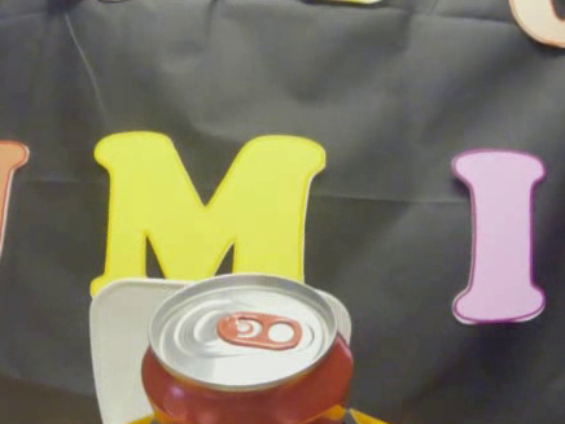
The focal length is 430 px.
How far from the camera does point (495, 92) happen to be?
609 mm

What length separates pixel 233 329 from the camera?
10.5cm

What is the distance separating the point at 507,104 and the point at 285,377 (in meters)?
0.69

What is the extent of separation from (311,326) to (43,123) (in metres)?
0.67

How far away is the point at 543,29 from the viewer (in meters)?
0.59

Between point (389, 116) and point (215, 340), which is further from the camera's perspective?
point (389, 116)

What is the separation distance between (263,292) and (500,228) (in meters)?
0.58

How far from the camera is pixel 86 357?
57.2cm

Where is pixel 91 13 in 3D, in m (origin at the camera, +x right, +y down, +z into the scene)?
(-0.342, -0.421, 0.619)

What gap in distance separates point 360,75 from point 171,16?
0.34 m

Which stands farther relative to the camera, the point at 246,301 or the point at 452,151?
the point at 452,151

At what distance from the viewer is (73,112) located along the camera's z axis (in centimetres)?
60.6

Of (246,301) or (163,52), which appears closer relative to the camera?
(246,301)

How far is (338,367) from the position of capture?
0.346 feet

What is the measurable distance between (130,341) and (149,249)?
0.34 m

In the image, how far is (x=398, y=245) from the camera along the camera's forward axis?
602 millimetres

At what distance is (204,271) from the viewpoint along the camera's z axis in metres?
0.59

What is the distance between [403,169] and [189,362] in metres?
0.57

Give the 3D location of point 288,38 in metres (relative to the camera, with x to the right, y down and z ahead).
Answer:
(0.013, -0.328, 0.632)

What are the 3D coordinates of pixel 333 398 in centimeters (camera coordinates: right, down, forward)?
(1.5, 5.7, 10.1)

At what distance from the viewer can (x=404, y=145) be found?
0.62 metres
